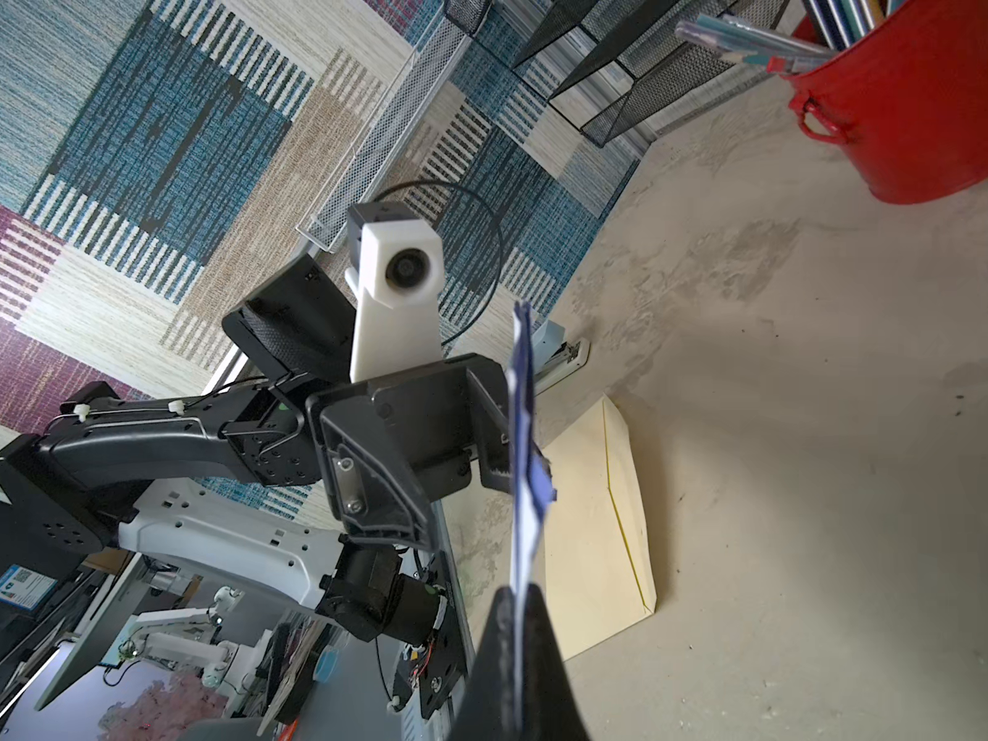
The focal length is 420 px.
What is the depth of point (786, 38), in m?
0.259
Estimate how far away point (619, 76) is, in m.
0.705
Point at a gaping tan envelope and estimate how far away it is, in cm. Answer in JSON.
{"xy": [598, 590], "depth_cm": 33.8}
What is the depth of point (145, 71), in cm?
59.9
